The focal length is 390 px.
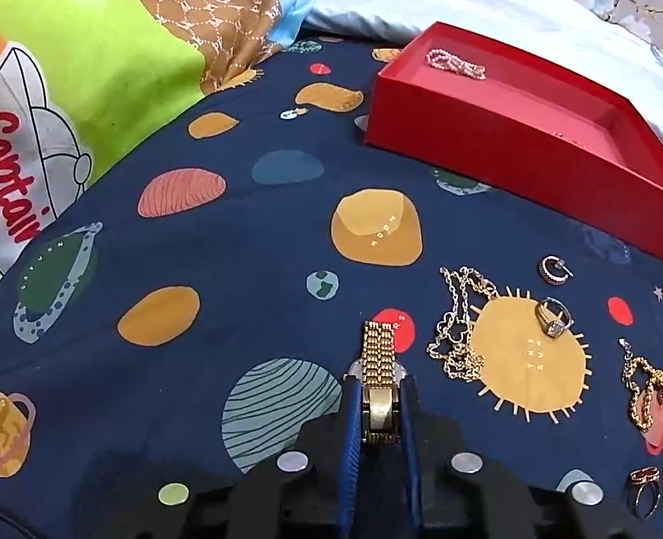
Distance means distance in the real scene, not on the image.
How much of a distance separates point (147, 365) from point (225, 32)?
0.295 m

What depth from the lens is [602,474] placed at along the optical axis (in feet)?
0.383

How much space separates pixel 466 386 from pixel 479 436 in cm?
2.2

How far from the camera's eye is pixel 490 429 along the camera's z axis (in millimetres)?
131

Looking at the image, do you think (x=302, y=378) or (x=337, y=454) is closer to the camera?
(x=337, y=454)

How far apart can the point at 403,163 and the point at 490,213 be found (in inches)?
2.41

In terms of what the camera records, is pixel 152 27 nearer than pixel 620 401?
No

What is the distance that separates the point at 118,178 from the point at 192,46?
0.131 meters

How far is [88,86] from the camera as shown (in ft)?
0.578

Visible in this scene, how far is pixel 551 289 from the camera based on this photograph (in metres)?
0.181

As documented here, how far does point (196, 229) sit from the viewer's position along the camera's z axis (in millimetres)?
181

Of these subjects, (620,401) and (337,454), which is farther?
(620,401)

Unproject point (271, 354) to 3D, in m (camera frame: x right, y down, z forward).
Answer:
(-0.023, 0.031, 0.143)

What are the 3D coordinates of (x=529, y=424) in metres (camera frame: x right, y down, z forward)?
(0.078, 0.062, 0.133)

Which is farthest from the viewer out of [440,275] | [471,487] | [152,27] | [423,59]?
[423,59]

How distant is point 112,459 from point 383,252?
0.146m

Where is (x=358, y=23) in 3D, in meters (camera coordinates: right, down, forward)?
(0.022, -0.282, 0.385)

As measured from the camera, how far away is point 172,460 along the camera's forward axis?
11.4cm

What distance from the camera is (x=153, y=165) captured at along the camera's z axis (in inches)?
8.51

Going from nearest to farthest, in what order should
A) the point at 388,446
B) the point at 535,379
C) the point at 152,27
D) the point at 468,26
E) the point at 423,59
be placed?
the point at 388,446 < the point at 535,379 < the point at 152,27 < the point at 423,59 < the point at 468,26

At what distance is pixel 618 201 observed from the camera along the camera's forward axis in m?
0.195

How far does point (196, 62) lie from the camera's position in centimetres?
26.4

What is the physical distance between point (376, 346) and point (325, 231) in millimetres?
72
